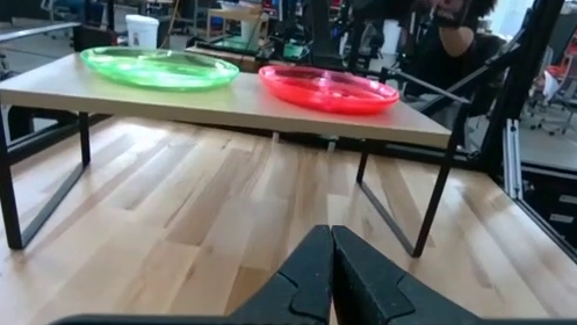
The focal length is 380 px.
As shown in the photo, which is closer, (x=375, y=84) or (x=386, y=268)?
(x=386, y=268)

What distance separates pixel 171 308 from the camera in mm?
304

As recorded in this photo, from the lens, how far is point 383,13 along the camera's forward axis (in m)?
0.412

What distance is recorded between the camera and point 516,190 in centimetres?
62.8

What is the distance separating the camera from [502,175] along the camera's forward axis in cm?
69.3

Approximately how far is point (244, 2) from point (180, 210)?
6.043ft

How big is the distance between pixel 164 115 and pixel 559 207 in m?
0.761

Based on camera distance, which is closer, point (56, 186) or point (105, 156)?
point (56, 186)

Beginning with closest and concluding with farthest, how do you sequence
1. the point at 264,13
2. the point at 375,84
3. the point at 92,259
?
the point at 92,259 → the point at 375,84 → the point at 264,13

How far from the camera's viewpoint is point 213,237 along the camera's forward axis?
405 millimetres

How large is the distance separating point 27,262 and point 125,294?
0.321 ft

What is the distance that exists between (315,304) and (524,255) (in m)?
0.497

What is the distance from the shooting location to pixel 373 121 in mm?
363

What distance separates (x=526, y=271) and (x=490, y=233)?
3.09 inches

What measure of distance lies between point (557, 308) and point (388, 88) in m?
0.292

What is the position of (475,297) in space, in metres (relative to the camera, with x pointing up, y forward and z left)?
(-0.136, 0.367, -0.189)

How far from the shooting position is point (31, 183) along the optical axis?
454 mm

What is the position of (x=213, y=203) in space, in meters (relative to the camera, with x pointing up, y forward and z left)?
(-0.052, 0.472, 0.094)

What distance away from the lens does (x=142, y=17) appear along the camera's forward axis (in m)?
5.230

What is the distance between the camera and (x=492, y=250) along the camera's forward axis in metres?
0.455

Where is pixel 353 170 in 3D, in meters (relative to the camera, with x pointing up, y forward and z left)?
(-0.013, 0.642, -0.112)

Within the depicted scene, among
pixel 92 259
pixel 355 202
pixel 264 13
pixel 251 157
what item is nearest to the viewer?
pixel 92 259

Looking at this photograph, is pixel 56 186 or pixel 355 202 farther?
pixel 355 202
